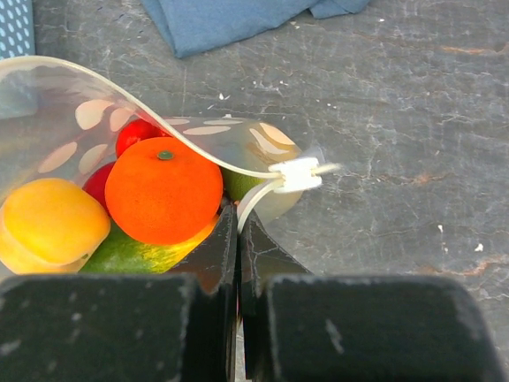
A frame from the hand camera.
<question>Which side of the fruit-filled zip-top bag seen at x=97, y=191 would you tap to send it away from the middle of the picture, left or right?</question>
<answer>Right</answer>
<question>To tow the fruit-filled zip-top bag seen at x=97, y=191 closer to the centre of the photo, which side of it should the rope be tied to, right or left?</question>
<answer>Right</answer>
